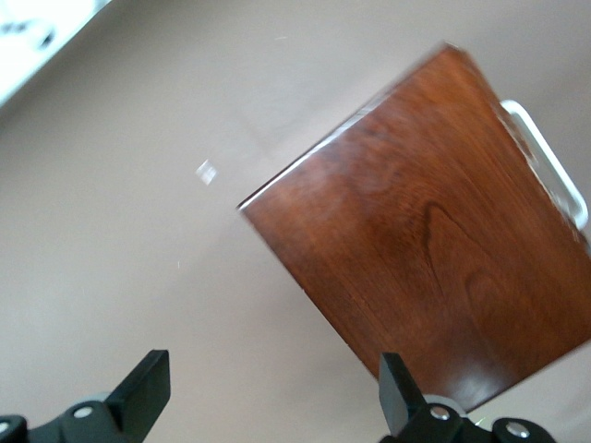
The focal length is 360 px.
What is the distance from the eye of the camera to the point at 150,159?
56.6 centimetres

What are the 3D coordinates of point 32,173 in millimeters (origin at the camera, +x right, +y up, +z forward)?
(-434, 86, 579)

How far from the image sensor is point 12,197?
0.590m

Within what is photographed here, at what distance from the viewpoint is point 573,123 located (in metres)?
0.526

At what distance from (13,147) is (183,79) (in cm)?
30.3

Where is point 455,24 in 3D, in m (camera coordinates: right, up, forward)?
(0.225, 0.287, 0.506)

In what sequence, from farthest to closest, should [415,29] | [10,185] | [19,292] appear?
[19,292] → [10,185] → [415,29]

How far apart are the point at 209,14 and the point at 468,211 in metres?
0.452

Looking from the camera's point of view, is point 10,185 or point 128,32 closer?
point 128,32

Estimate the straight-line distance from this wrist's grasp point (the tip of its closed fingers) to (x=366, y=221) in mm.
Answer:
219

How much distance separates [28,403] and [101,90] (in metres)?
0.595

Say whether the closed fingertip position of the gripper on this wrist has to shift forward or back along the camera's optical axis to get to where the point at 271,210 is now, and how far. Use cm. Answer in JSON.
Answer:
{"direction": "forward", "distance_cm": 19.7}

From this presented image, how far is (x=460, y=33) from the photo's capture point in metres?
0.509

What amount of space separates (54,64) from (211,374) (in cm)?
56.5

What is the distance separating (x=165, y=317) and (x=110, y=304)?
100 millimetres

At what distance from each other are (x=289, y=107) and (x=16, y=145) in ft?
1.460

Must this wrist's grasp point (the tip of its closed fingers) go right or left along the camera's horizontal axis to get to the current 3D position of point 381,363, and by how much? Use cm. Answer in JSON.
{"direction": "right", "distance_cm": 4.4}

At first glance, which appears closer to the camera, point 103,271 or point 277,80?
point 277,80

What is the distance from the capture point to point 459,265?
0.362 m

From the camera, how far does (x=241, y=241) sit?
0.586 meters

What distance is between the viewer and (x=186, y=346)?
630 millimetres

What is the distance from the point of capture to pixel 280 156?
1.824ft

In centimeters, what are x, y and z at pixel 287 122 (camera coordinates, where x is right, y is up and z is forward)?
(-1.6, 15.7, 54.5)

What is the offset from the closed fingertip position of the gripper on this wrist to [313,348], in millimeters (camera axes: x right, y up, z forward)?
(37, -151, 454)

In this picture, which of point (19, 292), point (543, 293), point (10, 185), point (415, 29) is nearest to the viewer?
point (543, 293)

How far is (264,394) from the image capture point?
2.104 ft

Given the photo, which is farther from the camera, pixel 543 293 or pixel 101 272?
pixel 101 272
